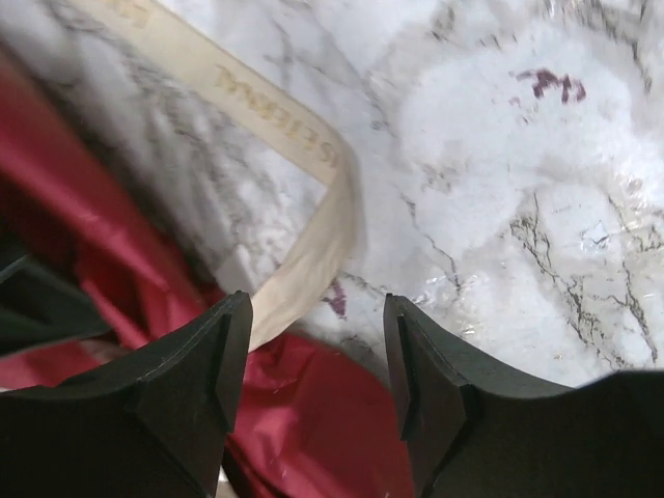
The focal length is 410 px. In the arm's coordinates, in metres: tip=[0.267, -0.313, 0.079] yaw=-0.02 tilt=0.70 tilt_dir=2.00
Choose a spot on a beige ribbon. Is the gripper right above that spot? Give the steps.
Beige ribbon: at (160, 35)
Spot straight below the gripper: (362, 263)
Error right in the picture ≈ -0.104 m
Error up in the picture ≈ 0.111 m
Picture right, in the arm's axes = (cos(yaw), sin(yaw)) = (cos(-0.02), sin(-0.02)) = (1.000, -0.020)
Picture up, in the arm's axes = (-sin(yaw), cos(yaw)) = (0.020, 1.000)
Move = error right × picture right + error up × picture up = -0.104 × (1.000, -0.020) + 0.111 × (0.020, 1.000) = (-0.102, 0.113) m
Target = tip + move = (0.267, -0.313) + (-0.102, 0.113) = (0.165, -0.200) m
Distance to move = √((-0.102)² + 0.113²) = 0.152 m
Lined up (within 0.02 m)? 0.152 ≥ 0.02, so no
